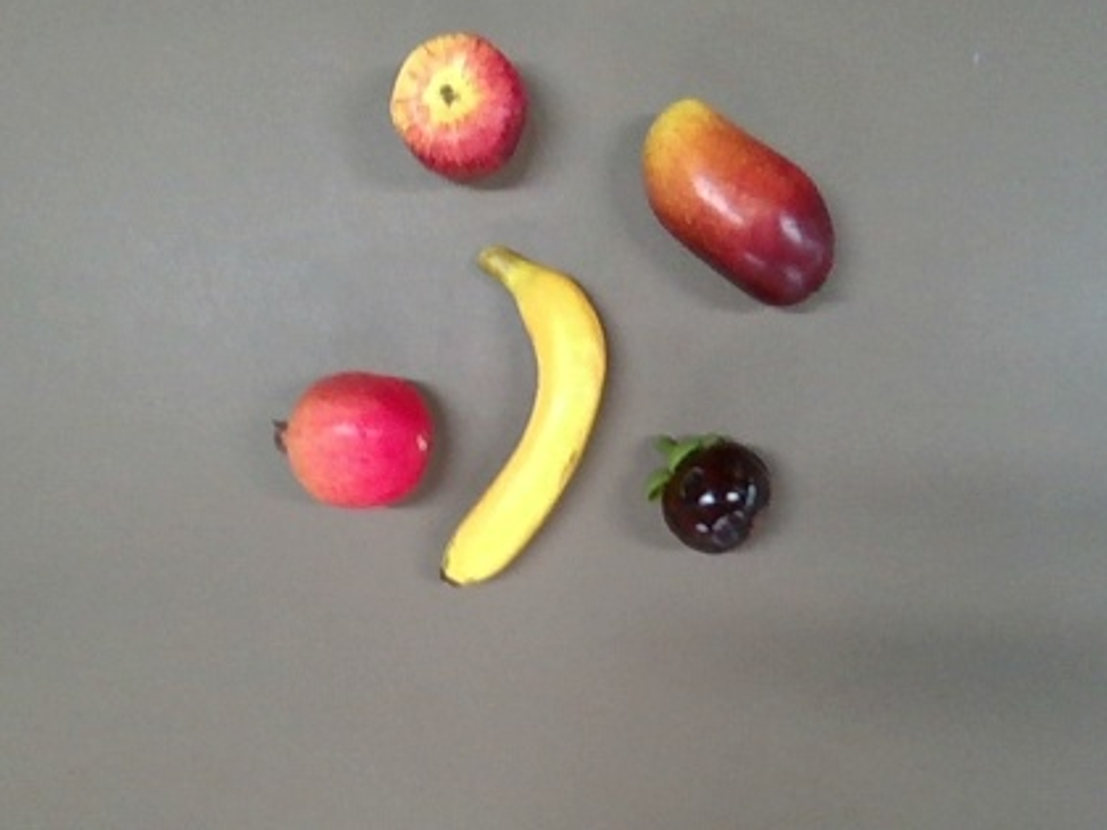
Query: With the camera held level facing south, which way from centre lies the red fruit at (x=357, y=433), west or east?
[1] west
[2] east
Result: [2] east
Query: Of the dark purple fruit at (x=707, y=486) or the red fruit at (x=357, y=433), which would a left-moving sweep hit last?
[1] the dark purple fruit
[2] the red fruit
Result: [2] the red fruit
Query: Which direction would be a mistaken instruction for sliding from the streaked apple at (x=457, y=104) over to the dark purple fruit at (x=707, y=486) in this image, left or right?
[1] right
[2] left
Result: [2] left
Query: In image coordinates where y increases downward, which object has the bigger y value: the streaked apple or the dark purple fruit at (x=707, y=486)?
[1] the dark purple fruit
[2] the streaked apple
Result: [1] the dark purple fruit
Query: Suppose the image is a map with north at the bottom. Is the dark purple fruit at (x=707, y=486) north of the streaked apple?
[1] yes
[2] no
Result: [1] yes
